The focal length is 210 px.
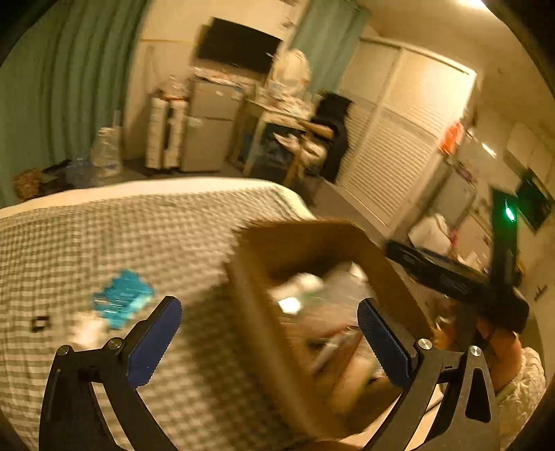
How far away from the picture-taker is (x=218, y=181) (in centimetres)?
57.7

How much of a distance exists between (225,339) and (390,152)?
2217 mm

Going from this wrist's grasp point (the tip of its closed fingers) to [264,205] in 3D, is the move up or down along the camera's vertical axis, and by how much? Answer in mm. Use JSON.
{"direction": "up", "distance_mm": 119}

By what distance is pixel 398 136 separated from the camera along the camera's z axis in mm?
1668

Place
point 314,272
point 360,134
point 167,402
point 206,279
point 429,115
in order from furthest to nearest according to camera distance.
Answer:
point 360,134, point 429,115, point 314,272, point 206,279, point 167,402

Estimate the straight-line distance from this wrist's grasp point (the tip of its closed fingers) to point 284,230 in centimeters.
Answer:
17.6

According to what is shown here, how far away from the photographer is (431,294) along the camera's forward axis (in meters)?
1.573

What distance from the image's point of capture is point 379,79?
160.3 centimetres

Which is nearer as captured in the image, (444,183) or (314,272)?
(314,272)

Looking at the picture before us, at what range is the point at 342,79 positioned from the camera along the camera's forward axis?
77.48 inches

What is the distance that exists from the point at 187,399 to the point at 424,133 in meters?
2.317

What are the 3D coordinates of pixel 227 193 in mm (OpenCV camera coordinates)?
(-109, -115, 539)

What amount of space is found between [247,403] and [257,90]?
6.949ft

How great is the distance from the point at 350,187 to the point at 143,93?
7.668ft

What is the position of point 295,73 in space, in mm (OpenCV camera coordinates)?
(262, -1689, 1701)

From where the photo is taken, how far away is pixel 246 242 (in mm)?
259

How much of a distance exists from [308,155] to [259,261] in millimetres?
1351

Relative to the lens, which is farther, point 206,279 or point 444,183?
point 444,183

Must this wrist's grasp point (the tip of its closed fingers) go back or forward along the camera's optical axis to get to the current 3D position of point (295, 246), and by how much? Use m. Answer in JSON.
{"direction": "forward", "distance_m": 0.209}

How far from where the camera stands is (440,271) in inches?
4.68

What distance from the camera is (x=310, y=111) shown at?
6.738ft

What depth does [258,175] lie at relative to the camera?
2.026 metres

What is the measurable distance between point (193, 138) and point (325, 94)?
1572mm

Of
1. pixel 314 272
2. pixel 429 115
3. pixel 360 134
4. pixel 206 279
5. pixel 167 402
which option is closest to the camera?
pixel 167 402

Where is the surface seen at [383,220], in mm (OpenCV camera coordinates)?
(1200, -177, 2006)

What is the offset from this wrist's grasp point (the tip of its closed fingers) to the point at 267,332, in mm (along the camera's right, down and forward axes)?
(-2, 70, 90)

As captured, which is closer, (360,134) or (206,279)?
(206,279)
